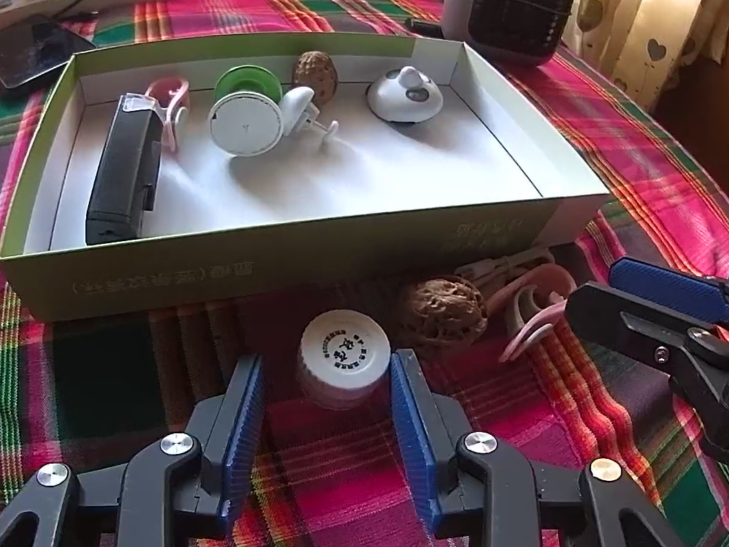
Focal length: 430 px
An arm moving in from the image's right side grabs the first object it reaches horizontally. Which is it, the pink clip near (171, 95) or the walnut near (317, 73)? the walnut
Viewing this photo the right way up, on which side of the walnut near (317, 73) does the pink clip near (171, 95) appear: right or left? left
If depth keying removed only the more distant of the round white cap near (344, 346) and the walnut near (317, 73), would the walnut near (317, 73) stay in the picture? no
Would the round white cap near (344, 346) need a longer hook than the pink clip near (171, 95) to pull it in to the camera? no
